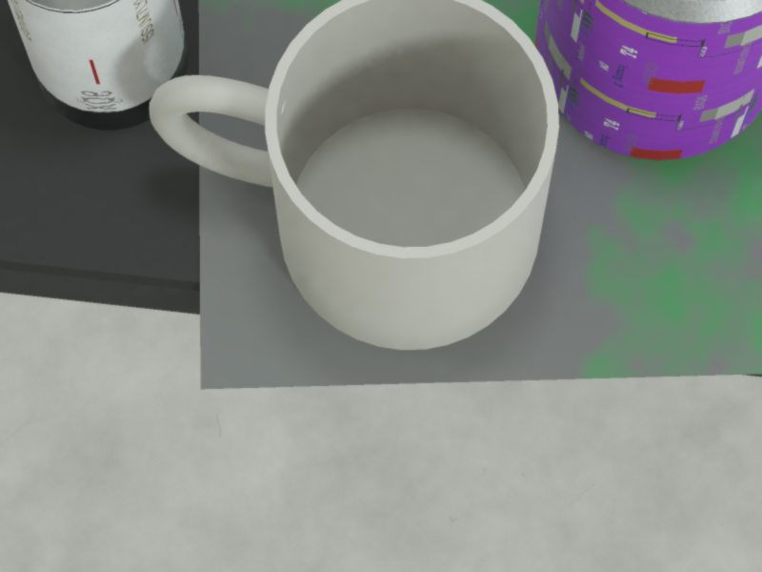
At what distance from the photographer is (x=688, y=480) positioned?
5.038 ft

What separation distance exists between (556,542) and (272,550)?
0.594ft

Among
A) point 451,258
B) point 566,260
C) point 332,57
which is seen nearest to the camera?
point 451,258

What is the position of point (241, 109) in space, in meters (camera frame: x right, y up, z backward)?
(-0.038, 0.048, -0.644)

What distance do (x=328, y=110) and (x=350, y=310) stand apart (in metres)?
0.062

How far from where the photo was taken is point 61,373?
155.9 cm

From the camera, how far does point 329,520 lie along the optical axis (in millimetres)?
1529

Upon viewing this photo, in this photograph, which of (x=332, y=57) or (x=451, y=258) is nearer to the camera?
(x=451, y=258)

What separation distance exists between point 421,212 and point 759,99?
10.4 cm

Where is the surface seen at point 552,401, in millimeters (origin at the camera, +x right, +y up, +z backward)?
(112, -75, -1552)

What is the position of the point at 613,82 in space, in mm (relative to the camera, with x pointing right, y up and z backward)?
(65, 57, -668)

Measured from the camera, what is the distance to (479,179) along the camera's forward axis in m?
0.713

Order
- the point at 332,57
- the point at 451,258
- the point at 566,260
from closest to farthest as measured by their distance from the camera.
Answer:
the point at 451,258
the point at 332,57
the point at 566,260

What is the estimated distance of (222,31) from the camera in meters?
0.732

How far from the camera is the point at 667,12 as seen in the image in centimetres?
61.7

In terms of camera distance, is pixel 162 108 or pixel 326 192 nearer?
pixel 162 108

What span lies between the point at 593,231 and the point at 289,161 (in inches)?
3.76

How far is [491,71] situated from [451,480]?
0.885m

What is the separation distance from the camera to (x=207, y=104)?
64.6 cm

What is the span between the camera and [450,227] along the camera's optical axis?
2.324 feet

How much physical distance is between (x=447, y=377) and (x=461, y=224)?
0.152ft

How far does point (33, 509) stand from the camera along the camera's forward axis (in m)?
1.532

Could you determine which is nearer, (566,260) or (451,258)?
(451,258)
